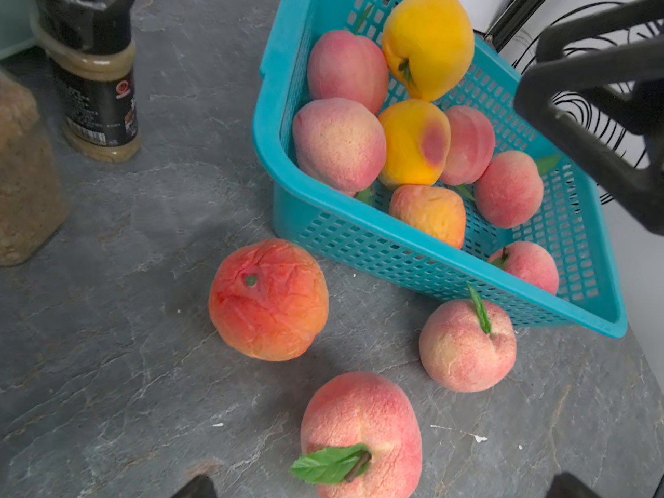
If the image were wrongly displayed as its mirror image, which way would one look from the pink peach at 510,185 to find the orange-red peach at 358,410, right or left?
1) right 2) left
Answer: 1)
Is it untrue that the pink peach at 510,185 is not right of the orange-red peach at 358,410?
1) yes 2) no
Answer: 1)
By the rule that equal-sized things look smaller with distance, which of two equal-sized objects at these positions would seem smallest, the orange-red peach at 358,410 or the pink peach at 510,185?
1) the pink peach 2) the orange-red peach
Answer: 1)
